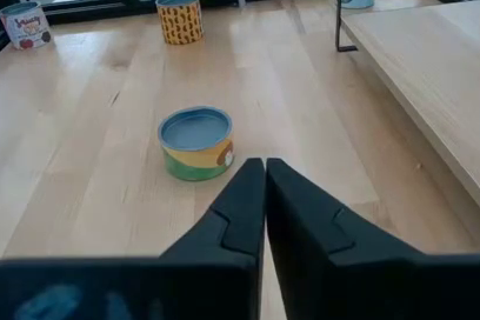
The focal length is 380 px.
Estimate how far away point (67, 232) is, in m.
0.289
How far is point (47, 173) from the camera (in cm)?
35.1
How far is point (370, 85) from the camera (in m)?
0.416
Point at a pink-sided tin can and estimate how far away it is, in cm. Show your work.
Position in the image: (24, 19)
Opposite edges: (17, 4), (35, 47)
Apparent span = √((35 − 17)² + (47 − 4)²) = 47 px
Physical span ≈ 7.3 cm
Depth = focal length × physical span / apparent span = 380 × 7.3 / 47 = 59.0 cm
